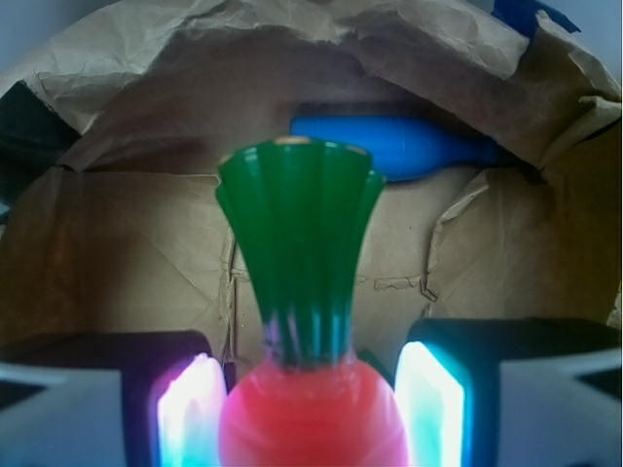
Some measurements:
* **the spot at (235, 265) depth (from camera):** 174 millimeters
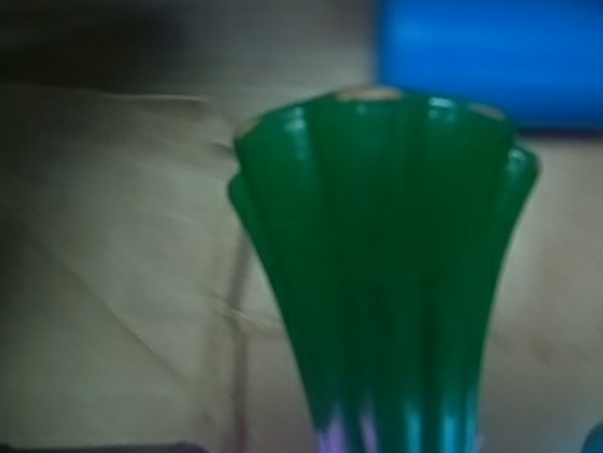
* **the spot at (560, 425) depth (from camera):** 144 millimeters
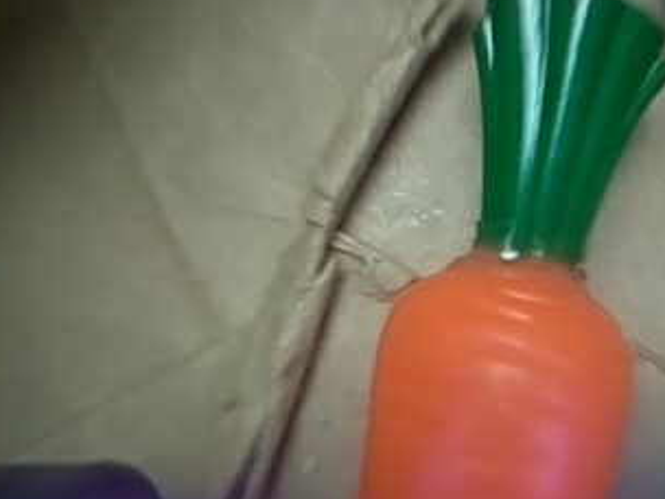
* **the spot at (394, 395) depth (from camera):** 75 millimeters
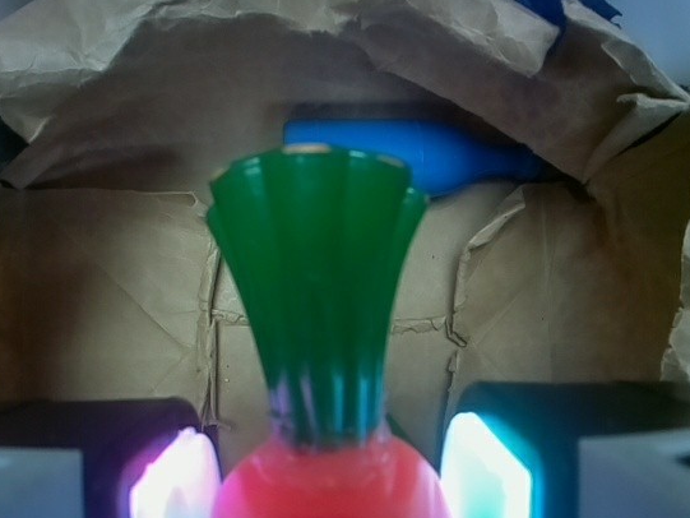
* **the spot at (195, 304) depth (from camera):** 178 millimeters
